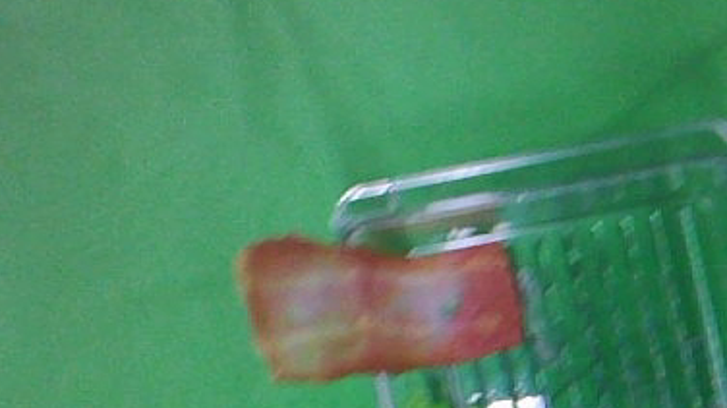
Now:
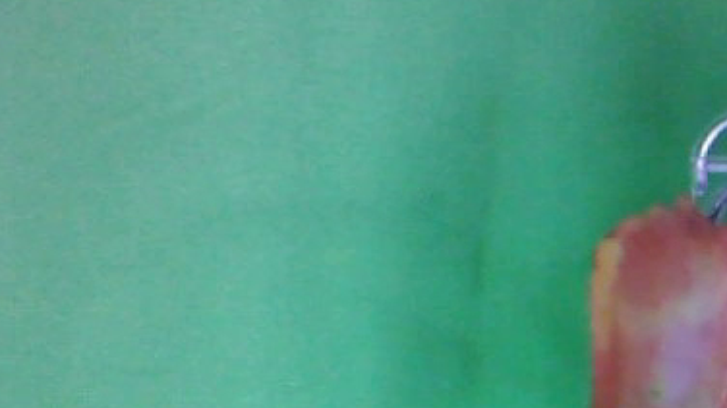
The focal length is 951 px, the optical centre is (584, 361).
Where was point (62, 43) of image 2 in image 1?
[35, 227]
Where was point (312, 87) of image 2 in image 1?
[170, 223]
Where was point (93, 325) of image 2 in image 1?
[74, 376]
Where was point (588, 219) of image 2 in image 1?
hidden
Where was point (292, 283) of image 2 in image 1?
[177, 331]
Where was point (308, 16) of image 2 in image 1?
[161, 186]
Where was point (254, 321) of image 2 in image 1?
[160, 356]
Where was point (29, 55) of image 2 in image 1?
[19, 237]
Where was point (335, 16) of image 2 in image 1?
[175, 183]
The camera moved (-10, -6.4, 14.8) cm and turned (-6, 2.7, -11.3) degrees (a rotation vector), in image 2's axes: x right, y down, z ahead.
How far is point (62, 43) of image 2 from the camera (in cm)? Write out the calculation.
Match in image 1: (35, 227)
Lens distortion: too large to triangulate
Estimated depth ≈ 19.8 cm
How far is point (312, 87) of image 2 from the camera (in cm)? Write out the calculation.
Match in image 1: (170, 223)
Lens distortion: small
Without the rotation = (170, 223) rotated by (6, -2.7, 11.3) degrees = (151, 28)
Disparity in x = 151 - 312 = -161 px
Pixels from centre = 151 - 584 = -433 px
Depth = (focal length × move right - pixels from centre × move ahead) / disparity = (951 × (-10) - (-433) × 14.8) / (-161) = (-9510 - (-6408.4)) / (-161) = -3101.6 / (-161) = 19.3 cm
